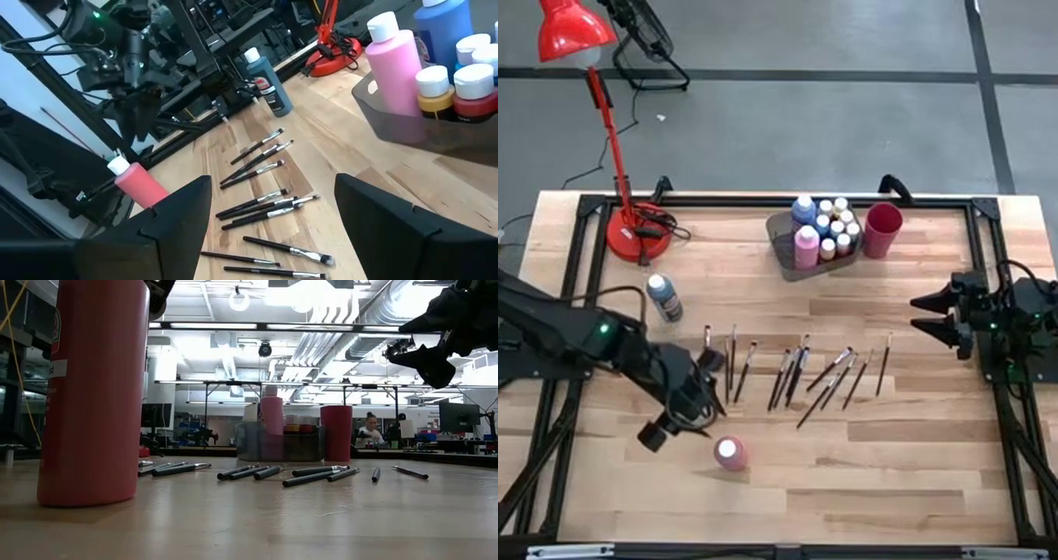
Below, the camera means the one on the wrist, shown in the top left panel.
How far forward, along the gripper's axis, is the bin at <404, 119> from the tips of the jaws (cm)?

20.4 cm.

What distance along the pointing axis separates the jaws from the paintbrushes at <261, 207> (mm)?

About 231 mm along the axis.

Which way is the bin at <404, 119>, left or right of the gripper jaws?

From what I can see, right.

